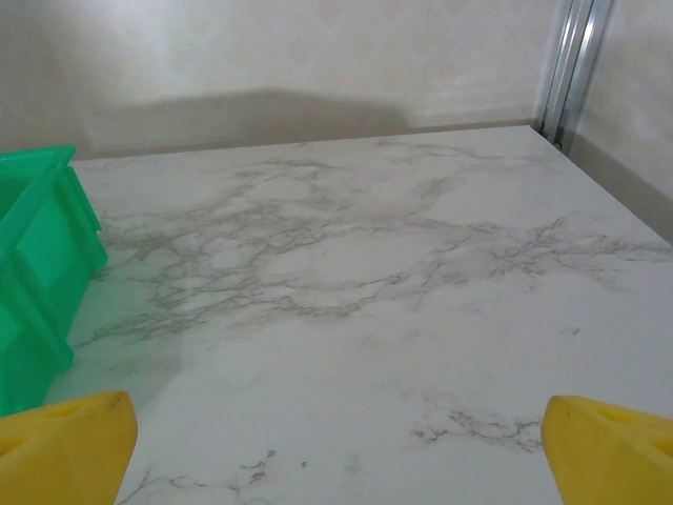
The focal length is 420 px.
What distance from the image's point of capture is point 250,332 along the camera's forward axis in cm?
23.9

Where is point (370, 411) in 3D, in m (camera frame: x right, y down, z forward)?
(0.016, 0.074, 0.196)

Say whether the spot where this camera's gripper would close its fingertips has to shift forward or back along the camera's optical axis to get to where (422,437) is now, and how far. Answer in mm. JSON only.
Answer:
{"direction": "forward", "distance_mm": 92}

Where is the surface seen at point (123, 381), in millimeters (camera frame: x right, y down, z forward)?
(-112, 66, 217)

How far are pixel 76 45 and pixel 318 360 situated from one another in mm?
398

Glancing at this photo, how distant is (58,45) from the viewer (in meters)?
0.398

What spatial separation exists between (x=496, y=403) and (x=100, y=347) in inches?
8.52

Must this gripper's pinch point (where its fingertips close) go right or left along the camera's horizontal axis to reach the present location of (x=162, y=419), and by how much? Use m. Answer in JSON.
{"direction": "left", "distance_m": 0.085}

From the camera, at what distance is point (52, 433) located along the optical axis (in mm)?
70

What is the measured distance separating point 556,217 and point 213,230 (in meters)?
0.266

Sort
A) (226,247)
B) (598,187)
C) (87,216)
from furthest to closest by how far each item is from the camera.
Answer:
(598,187) > (226,247) > (87,216)

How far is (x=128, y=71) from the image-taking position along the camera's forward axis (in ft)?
1.368

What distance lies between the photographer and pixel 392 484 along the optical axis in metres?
0.170

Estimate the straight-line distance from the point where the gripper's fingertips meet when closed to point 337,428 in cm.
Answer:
10.7

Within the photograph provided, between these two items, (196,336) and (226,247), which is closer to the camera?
(196,336)

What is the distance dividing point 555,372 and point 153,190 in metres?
0.352

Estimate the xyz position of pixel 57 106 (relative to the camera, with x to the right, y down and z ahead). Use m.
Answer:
(-0.295, -0.158, 0.433)

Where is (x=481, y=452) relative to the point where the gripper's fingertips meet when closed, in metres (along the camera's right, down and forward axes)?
(0.062, 0.049, 0.085)

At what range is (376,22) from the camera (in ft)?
1.334

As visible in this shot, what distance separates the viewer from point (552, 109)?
0.461 metres

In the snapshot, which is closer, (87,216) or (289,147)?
(87,216)

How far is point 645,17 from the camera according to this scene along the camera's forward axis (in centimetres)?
35.0

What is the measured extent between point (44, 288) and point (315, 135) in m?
0.337

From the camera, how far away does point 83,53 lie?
404 millimetres

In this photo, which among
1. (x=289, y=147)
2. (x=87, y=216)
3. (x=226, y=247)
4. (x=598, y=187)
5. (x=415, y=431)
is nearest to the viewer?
(x=415, y=431)

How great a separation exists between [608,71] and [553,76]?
57 millimetres
